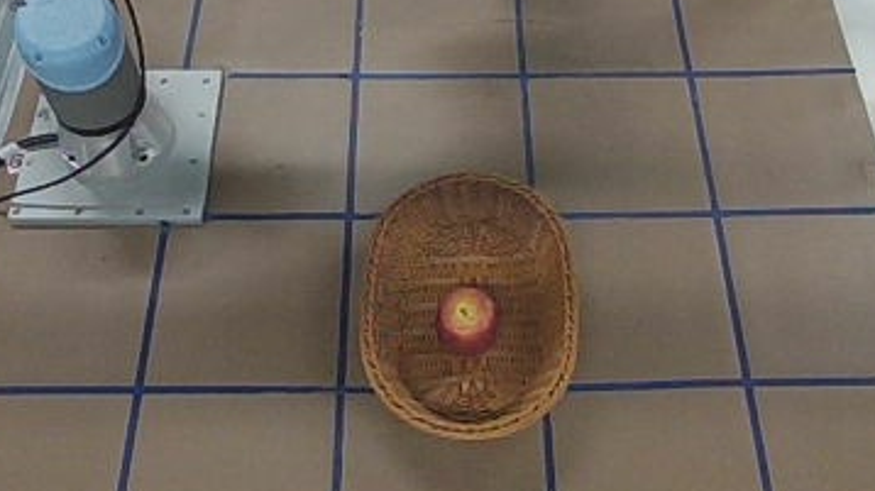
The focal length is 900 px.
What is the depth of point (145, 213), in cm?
117.9
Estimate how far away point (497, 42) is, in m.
1.335
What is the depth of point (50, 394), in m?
1.061
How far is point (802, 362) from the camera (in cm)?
107.7
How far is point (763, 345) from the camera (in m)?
1.086
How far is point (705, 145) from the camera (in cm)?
123.2
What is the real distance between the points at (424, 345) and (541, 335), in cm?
14.0
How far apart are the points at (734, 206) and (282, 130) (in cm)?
62.0
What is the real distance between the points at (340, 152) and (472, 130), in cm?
18.5
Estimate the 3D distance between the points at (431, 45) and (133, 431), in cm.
68.4
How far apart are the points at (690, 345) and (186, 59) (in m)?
0.813
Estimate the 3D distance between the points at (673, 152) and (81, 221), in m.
0.794
